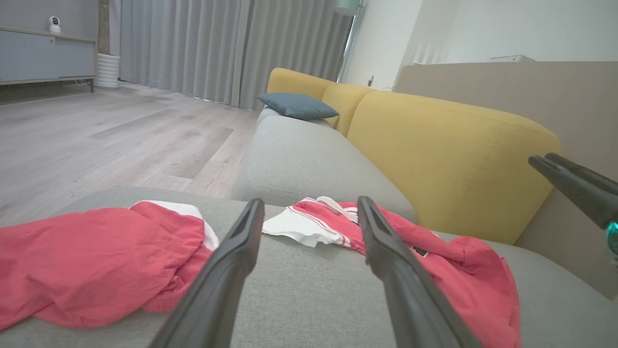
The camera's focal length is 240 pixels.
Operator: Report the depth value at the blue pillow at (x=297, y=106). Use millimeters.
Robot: 1656 mm
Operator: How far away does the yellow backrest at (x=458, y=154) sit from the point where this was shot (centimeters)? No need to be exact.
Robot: 67 cm
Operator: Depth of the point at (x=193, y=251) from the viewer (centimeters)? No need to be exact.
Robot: 26 cm
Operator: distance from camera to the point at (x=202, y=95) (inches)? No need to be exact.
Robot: 134 in
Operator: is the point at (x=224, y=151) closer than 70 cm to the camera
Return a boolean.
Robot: false
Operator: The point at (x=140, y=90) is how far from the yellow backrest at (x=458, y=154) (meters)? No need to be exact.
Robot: 3.62 m
